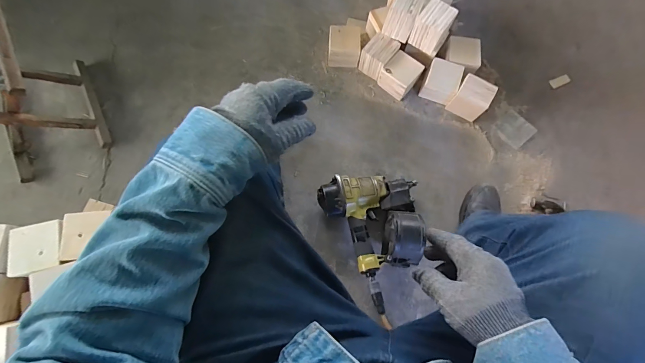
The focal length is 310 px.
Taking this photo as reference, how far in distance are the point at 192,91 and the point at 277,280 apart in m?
0.839

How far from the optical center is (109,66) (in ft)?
3.604

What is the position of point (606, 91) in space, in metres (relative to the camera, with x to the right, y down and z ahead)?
(0.870, -0.275, 0.949)

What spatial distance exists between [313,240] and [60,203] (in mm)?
776

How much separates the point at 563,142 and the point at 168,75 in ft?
4.187

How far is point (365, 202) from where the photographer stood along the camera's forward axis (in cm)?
81.1

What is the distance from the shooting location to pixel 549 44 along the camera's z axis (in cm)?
105.3

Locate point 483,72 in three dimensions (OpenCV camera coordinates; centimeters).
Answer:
(52.4, -35.5, 101.1)

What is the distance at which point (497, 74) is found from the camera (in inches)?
39.43

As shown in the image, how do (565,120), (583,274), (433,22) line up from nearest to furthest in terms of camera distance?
(583,274), (433,22), (565,120)

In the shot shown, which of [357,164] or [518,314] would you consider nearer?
[518,314]

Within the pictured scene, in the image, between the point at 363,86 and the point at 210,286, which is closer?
the point at 210,286

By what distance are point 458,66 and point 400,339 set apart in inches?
32.35

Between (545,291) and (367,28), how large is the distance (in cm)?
93.8

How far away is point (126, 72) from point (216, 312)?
1072mm

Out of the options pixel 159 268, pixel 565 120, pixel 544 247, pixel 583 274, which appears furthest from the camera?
pixel 565 120

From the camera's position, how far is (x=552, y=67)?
3.364 feet

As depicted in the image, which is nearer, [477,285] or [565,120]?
[477,285]

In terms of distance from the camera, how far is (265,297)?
0.366m

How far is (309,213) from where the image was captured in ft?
2.933

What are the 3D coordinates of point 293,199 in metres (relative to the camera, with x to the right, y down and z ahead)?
(-0.086, 0.052, 0.911)

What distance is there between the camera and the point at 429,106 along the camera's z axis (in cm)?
98.5

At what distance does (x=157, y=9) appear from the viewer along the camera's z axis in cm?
121.6
